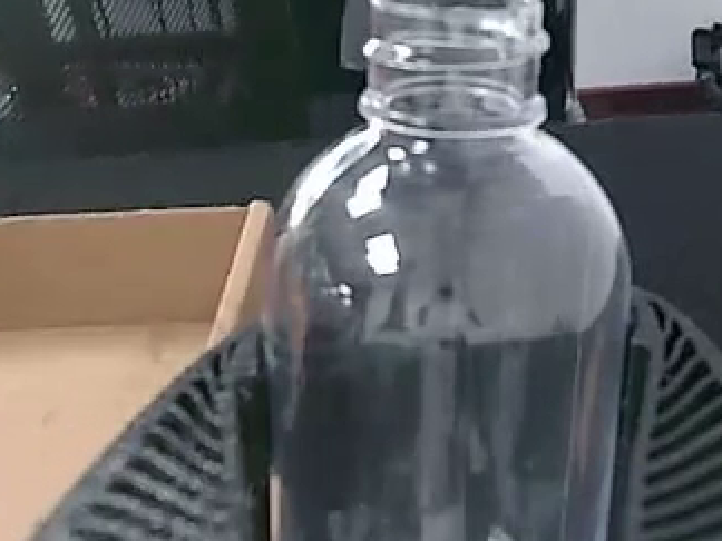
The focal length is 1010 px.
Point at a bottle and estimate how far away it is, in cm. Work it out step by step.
Location: (449, 315)
Edges: (268, 345), (625, 345)
Size in the image = 625 - 268 = 357 px
True size ≈ 4.1 cm
Distance from the camera = focal length * true size / size in the image = 1010 * 4.1 / 357 = 11.6 cm
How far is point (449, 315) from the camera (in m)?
0.106
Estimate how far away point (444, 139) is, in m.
0.111
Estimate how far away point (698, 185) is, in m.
0.435
